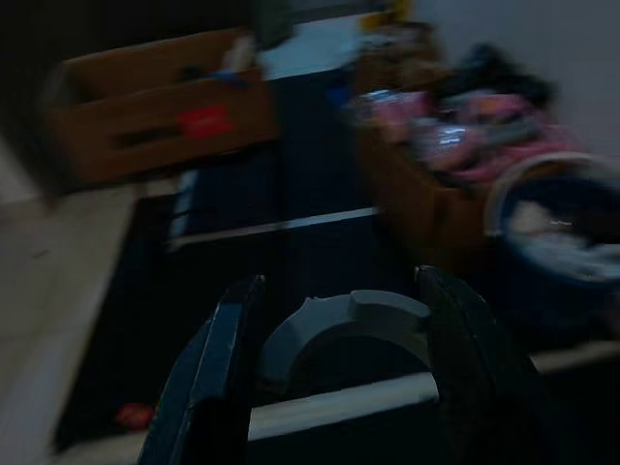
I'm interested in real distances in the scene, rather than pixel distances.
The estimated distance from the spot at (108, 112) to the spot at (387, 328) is 35 inches.
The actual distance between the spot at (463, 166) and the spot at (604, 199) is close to 12 inches.
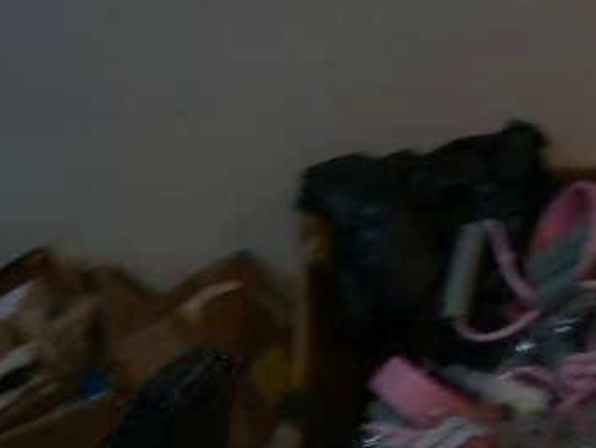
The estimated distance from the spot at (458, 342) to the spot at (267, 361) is 14 inches.
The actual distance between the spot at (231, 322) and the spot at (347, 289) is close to 9 inches.
